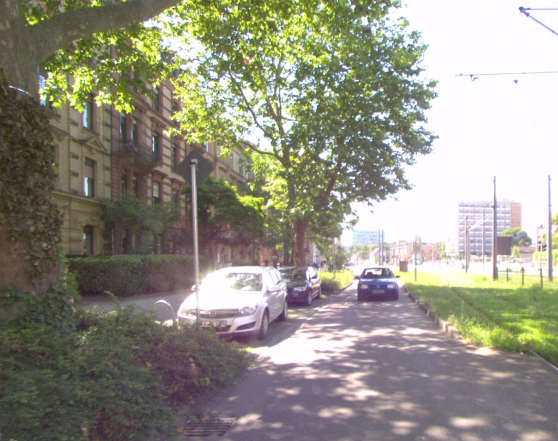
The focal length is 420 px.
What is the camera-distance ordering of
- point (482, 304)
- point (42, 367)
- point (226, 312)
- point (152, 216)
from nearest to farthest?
1. point (42, 367)
2. point (226, 312)
3. point (482, 304)
4. point (152, 216)

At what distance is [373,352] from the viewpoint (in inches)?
292

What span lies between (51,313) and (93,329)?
2.88 feet

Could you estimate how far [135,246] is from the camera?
3059 cm

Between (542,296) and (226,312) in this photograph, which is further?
(542,296)

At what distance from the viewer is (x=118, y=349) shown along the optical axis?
16.4 feet

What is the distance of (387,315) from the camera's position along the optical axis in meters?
12.7

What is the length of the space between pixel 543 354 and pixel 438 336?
9.13 feet

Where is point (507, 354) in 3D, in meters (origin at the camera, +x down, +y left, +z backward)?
(2.22, -3.84, -6.27)

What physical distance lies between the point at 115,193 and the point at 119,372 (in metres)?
25.5

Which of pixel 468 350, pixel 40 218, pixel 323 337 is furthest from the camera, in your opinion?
pixel 323 337

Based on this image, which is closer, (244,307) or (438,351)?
(438,351)

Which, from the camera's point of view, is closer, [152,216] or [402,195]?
[402,195]

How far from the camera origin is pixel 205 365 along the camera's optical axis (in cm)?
538

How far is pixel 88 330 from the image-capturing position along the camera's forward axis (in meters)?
5.51

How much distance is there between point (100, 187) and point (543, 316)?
80.4 feet

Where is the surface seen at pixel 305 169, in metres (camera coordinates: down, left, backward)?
(-2.15, -1.32, -18.51)

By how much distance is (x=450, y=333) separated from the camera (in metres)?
8.12

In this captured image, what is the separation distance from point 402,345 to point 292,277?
9.09 metres

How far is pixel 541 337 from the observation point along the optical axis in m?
7.24

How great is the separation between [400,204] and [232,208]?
10313mm

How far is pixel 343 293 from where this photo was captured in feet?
75.1

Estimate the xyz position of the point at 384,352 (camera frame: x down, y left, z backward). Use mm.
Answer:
(2427, -1967, -7346)
